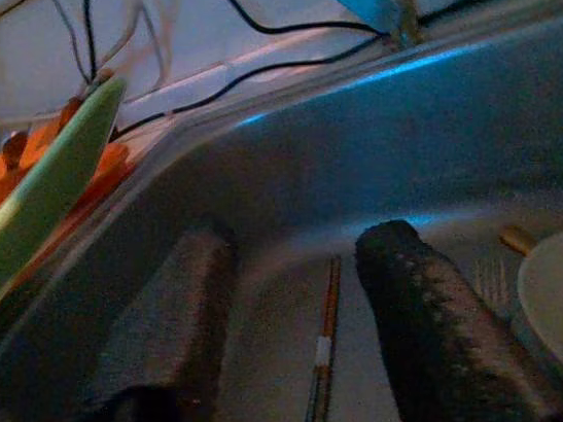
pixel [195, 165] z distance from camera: 40.3 cm.
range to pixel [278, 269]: 44.5 cm.
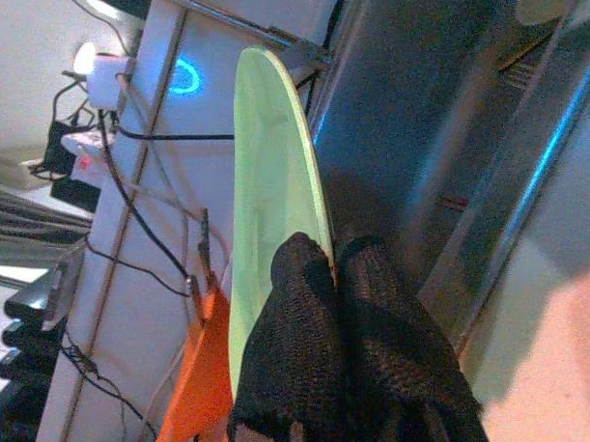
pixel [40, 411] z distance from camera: 67.7 cm.
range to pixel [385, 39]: 45.7 cm.
